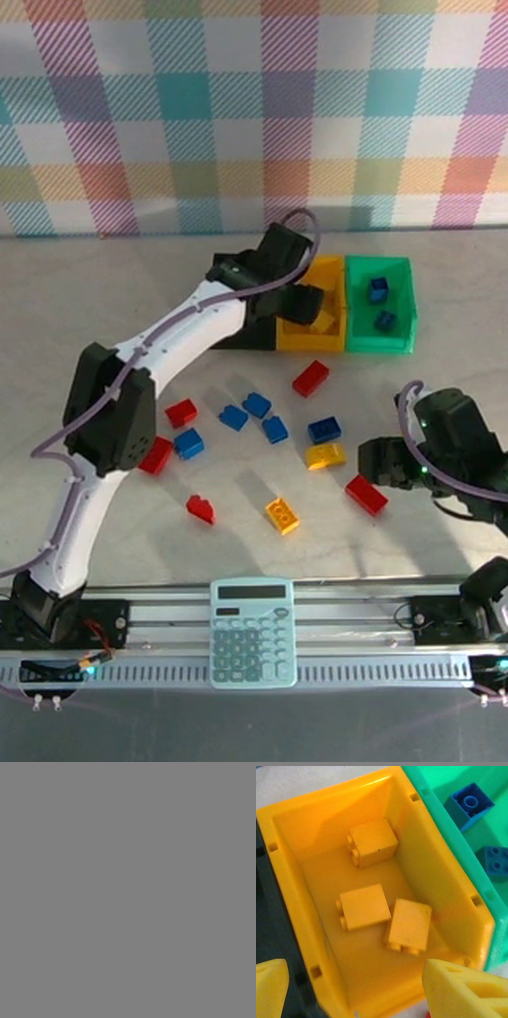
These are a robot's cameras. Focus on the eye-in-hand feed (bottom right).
[request] How far ahead of the fingertips, along the gripper's axis, is the green bin located at (462,855) (cm)?
[reply] 7.2 centimeters along the approach axis.
[request] Before approaching the yellow bin located at (435,855), how far must I move horizontally and vertically to be lined up (cm)?
[reply] Move 5.9 centimeters to the right and 3.1 centimeters up.
[request] how far is the green bin located at (462,855) off the gripper line vertically in the hand cam
Answer in cm.
[reply] Shift 3.3 centimeters up to line up.
[request] Forward distance along the approach axis, fingertips to the yellow bin located at (435,855) (cm)?
[reply] The yellow bin located at (435,855) is 7.8 centimeters ahead.
[request] how much left or right till im lined up with the green bin located at (462,855)
Answer in cm.
[reply] 7.5 centimeters to the right.
